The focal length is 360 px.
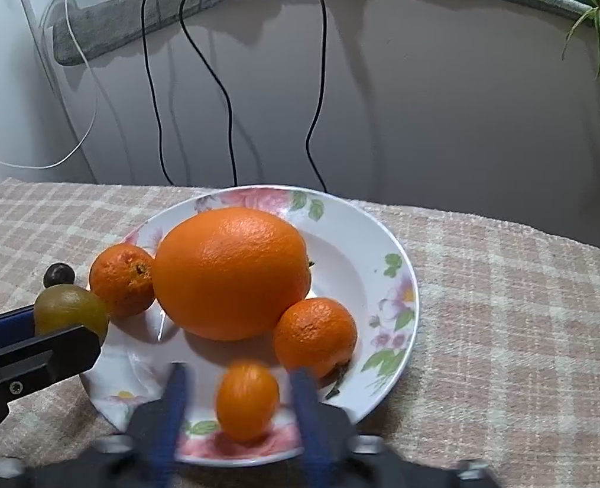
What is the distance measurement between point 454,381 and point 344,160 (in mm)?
345

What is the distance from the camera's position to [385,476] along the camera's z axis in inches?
2.50

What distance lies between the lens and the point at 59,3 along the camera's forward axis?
1.364 feet

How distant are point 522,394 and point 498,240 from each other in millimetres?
122

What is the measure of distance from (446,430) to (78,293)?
6.87 inches

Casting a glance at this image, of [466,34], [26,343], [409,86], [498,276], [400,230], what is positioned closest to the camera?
[26,343]

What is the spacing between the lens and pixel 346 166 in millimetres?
467

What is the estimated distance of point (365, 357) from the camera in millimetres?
155

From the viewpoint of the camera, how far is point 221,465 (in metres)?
0.110

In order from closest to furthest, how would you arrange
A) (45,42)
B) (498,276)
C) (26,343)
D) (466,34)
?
1. (26,343)
2. (498,276)
3. (466,34)
4. (45,42)

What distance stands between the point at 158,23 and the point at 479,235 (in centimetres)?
42.6

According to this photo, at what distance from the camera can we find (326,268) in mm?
209

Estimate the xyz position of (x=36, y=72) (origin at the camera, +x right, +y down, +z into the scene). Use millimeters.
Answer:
(-406, -299, 430)

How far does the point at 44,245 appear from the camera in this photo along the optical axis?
26.7cm

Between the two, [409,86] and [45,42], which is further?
[45,42]

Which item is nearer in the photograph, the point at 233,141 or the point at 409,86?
the point at 409,86

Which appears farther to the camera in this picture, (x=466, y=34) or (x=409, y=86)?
(x=409, y=86)

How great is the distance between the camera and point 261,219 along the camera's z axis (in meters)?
0.163

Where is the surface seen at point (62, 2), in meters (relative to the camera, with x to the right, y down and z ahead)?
(-0.371, -0.436, 0.421)

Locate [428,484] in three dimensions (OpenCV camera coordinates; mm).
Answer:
(31, 50, 63)

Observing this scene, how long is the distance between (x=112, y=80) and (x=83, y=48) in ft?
0.237

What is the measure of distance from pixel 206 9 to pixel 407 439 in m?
0.453

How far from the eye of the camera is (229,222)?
6.27 inches
